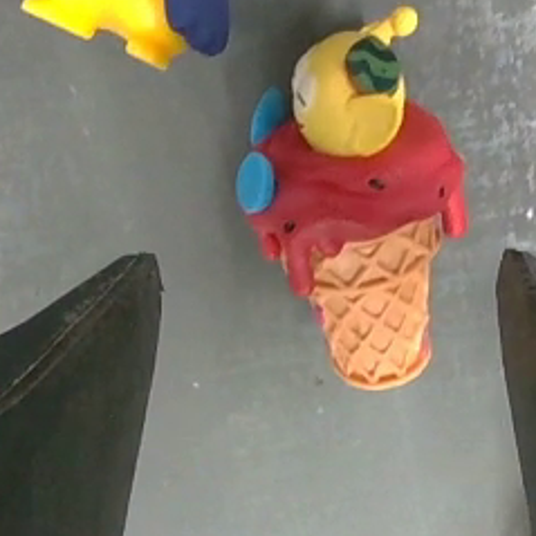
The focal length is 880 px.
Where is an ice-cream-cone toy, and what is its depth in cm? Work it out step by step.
Location: (348, 178)
Edges: (260, 241), (463, 177)
Apparent size = √((463 − 260)² + (241 − 177)²) = 213 px
True size ≈ 3.9 cm
Depth = focal length × true size / apparent size = 880 × 3.9 / 213 = 16.1 cm
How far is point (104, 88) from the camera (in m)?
0.178
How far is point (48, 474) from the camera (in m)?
0.093
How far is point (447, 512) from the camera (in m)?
0.208
